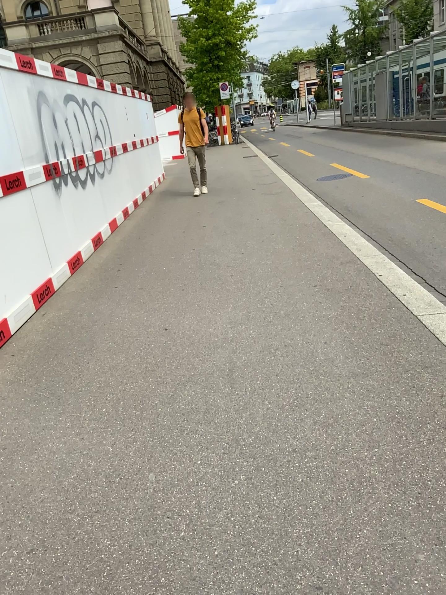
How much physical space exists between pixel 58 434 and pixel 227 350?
1.13m

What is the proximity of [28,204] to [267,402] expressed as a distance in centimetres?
293

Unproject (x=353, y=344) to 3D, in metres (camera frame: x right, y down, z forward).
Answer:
(0.79, 0.29, 3.01)

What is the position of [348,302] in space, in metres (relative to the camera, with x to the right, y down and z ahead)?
(0.92, 0.05, 3.66)

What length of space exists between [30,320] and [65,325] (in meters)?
0.40

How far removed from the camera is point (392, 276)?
412 centimetres

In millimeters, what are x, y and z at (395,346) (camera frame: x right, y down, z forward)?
(1016, 300, 2934)

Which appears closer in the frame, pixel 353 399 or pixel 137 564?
pixel 137 564

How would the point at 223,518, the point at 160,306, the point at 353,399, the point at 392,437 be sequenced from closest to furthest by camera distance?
the point at 223,518 → the point at 392,437 → the point at 353,399 → the point at 160,306

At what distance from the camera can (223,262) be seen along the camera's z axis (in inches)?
193

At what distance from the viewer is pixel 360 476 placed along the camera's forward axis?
194 centimetres

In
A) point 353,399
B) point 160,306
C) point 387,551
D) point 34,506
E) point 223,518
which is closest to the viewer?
point 387,551

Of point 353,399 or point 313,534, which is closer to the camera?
point 313,534

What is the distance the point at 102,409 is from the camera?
261 centimetres

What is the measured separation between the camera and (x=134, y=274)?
15.9 feet

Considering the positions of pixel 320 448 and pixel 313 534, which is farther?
pixel 320 448

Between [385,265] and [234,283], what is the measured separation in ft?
4.46

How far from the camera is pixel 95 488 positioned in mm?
2037

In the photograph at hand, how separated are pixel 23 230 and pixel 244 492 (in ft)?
10.4

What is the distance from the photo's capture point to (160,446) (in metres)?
2.26

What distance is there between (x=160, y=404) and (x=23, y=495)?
78 cm

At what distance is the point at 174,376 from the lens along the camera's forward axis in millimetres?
2863

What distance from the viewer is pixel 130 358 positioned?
315cm
